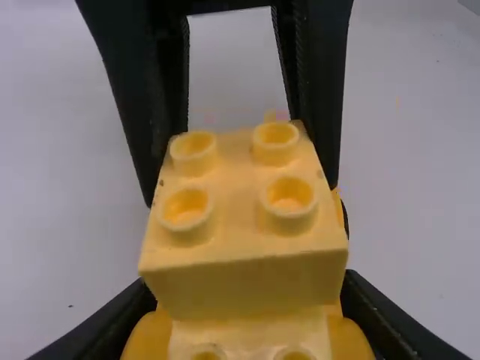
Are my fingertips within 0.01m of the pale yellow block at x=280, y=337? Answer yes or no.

no

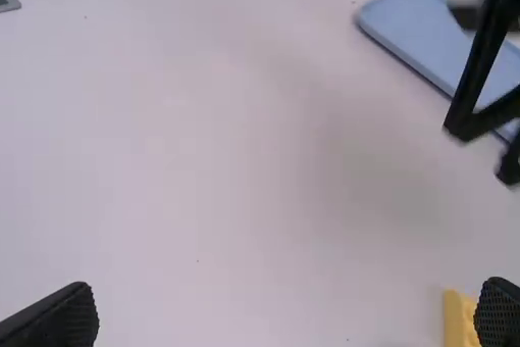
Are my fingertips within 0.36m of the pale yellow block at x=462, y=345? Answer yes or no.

yes

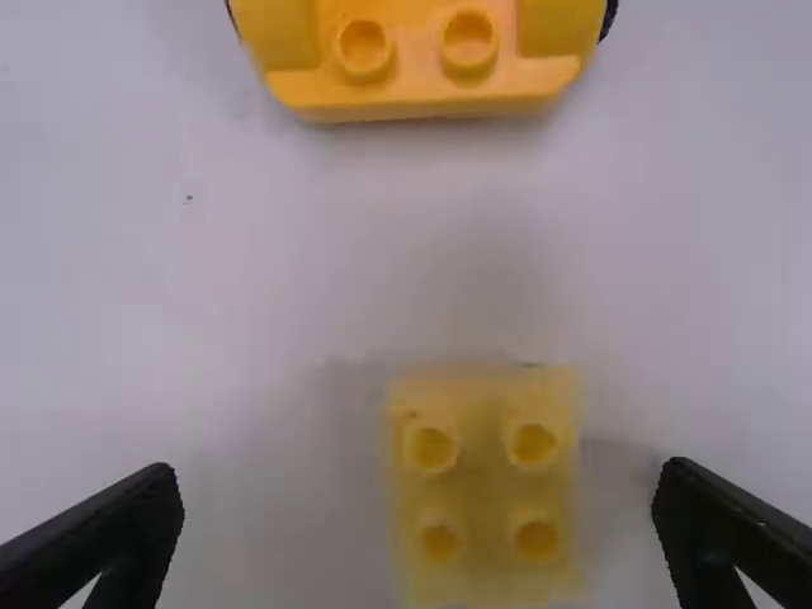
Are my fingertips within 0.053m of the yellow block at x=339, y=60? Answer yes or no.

no

